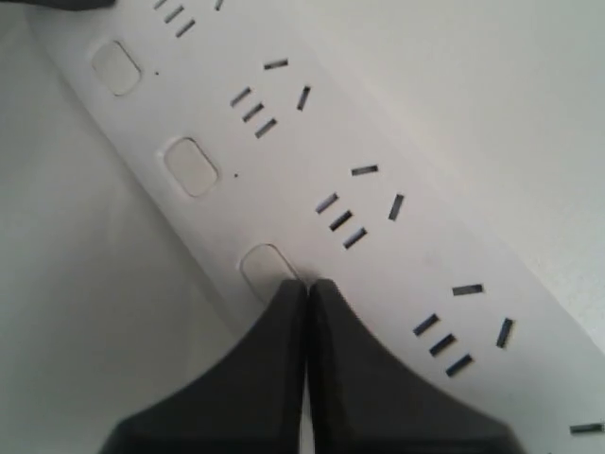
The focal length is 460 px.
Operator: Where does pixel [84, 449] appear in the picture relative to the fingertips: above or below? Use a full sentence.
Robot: In the picture, pixel [84, 449] is below the fingertips.
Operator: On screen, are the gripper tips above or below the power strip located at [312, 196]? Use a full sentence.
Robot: The gripper tips appear below the power strip located at [312, 196] in the photo.
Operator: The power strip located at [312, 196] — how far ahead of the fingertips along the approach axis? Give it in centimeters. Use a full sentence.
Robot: The remaining forward travel before the fingers are even with the power strip located at [312, 196] is 2.2 cm.
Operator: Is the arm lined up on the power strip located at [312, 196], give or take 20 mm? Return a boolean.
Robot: false
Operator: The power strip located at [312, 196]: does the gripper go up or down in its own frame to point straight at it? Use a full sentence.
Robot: In the gripper frame, the vertical direction toward the power strip located at [312, 196] is up.
